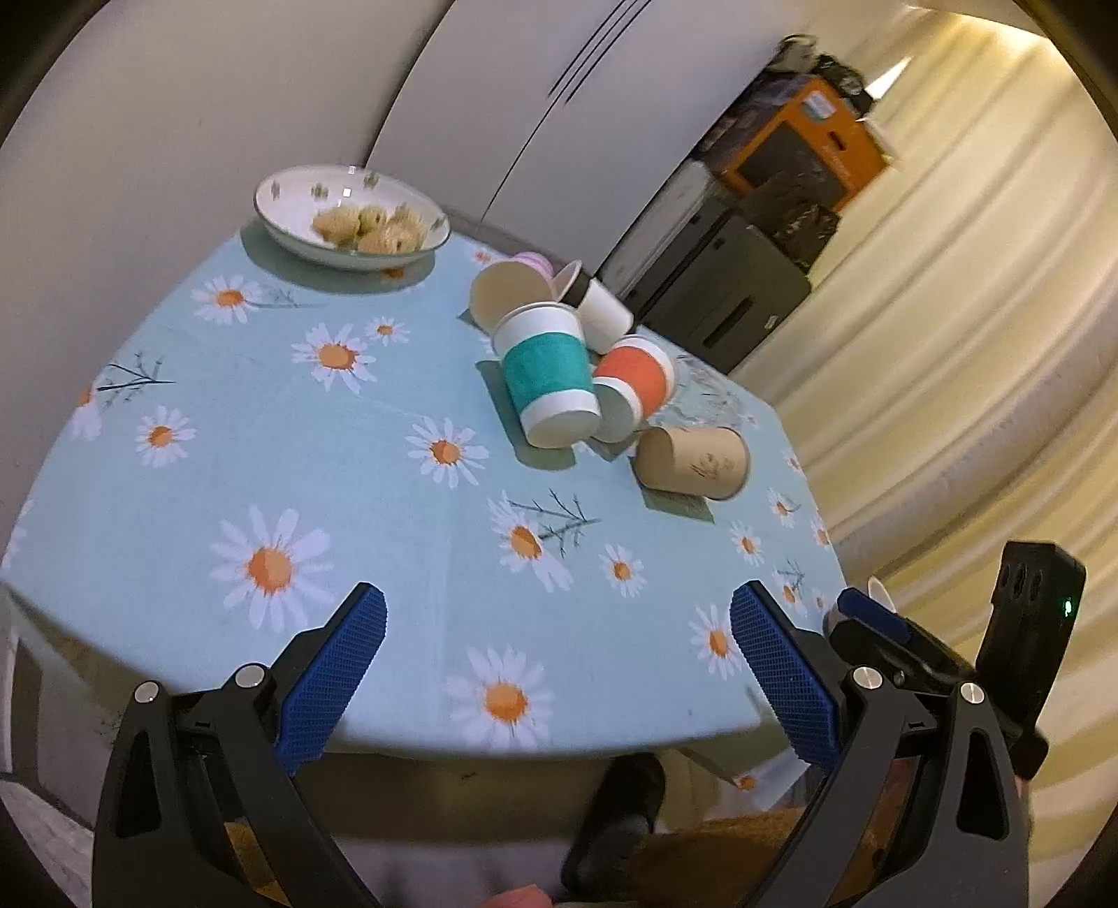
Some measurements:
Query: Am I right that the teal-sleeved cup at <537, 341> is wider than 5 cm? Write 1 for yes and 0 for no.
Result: 1
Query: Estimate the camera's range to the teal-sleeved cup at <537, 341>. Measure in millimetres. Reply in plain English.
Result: The range from the camera to the teal-sleeved cup at <537, 341> is 297 mm.
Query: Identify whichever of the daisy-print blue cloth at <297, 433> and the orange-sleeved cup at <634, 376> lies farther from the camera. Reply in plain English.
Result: Of the daisy-print blue cloth at <297, 433> and the orange-sleeved cup at <634, 376>, the more remote from the camera is the orange-sleeved cup.
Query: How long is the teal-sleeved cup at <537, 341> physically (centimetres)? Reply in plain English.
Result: Tip to tip, the teal-sleeved cup at <537, 341> measures about 10.8 cm.
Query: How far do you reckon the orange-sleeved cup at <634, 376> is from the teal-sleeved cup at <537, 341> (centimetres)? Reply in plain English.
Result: The real-world distance between the orange-sleeved cup at <634, 376> and the teal-sleeved cup at <537, 341> is approximately 9.2 cm.
